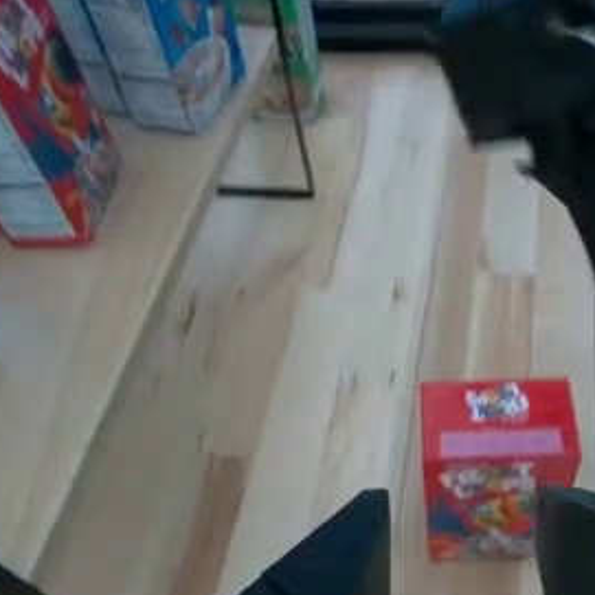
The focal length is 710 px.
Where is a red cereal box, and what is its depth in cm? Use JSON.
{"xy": [499, 466], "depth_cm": 32.6}
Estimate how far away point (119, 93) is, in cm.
41.3
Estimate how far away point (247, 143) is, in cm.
65.6
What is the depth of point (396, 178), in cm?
61.4
